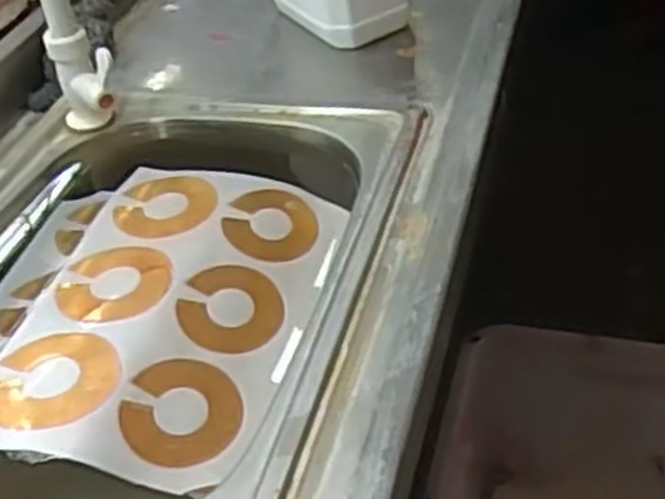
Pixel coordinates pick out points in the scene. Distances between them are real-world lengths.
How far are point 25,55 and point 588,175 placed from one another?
1.058 meters

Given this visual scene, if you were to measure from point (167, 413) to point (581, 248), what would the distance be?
1.099 meters

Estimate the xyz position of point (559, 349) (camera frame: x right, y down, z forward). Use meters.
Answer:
(0.297, 0.132, 1.155)

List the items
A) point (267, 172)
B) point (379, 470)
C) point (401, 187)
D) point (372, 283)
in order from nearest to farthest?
point (379, 470) → point (372, 283) → point (401, 187) → point (267, 172)

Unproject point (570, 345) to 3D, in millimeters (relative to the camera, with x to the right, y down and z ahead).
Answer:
(311, 126, 1153)

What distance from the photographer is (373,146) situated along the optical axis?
2.508 feet

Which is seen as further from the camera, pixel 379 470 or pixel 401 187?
pixel 401 187

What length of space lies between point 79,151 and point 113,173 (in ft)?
0.126

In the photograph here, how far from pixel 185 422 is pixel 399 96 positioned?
36.0cm

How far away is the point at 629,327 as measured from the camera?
1476mm

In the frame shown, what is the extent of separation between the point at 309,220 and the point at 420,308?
190 mm

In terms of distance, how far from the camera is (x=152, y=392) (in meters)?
0.628

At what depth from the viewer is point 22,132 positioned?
894mm

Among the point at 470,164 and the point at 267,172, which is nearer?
the point at 470,164

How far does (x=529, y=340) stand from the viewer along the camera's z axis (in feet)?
3.793

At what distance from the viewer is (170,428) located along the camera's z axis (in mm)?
611

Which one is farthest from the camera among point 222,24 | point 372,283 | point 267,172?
point 222,24

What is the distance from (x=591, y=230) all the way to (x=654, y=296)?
164 millimetres

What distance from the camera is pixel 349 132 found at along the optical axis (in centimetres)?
78.9

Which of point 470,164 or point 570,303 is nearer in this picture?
point 470,164

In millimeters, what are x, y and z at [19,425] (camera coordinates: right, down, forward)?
(-196, 111, 608)

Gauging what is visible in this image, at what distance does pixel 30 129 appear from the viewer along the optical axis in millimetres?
892

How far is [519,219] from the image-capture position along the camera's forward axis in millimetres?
1600
